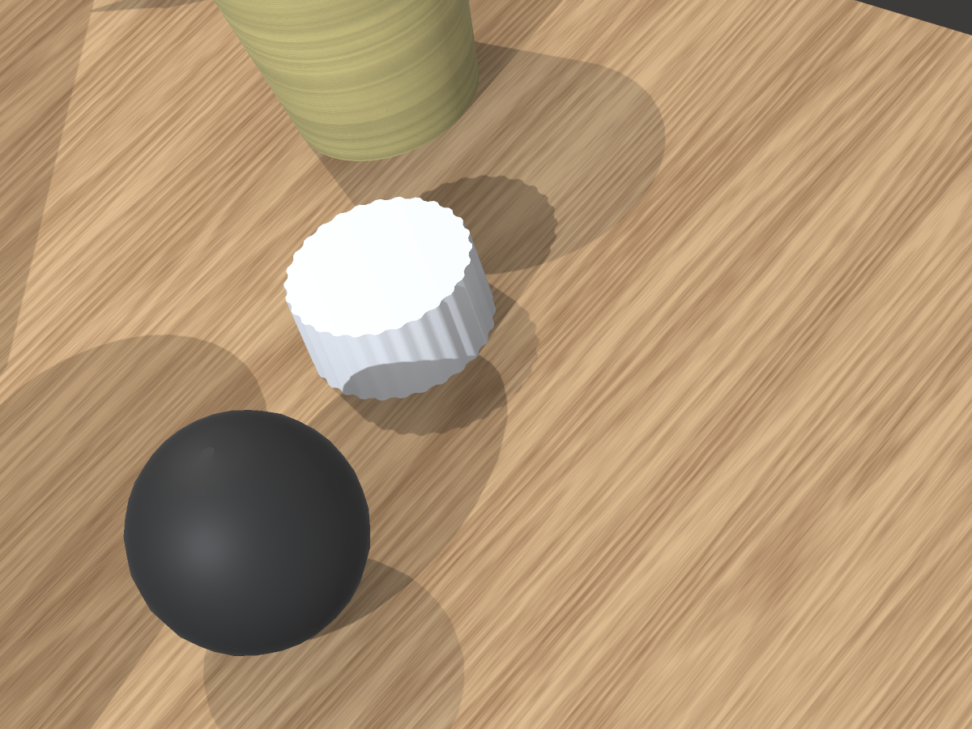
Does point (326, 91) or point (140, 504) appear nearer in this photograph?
point (140, 504)

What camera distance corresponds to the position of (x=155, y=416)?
748mm

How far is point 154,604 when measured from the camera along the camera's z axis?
2.162ft

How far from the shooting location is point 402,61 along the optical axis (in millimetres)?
769

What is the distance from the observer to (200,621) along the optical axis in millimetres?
652

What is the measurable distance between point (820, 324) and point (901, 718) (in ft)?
0.400

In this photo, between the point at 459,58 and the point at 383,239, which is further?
the point at 459,58

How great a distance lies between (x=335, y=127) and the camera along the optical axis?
2.581ft

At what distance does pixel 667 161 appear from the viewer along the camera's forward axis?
76.5cm

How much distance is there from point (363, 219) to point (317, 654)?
0.407 feet

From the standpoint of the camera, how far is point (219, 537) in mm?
644

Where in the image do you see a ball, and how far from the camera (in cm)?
(247,532), 64.3 cm

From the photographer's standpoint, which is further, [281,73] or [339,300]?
[281,73]

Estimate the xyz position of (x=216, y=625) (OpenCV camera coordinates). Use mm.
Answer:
(-60, 59, 652)

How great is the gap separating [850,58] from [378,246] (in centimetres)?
14.0

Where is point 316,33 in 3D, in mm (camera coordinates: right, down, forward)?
(-44, -86, 754)

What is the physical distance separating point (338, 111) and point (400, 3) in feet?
0.132

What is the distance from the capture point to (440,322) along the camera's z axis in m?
0.718
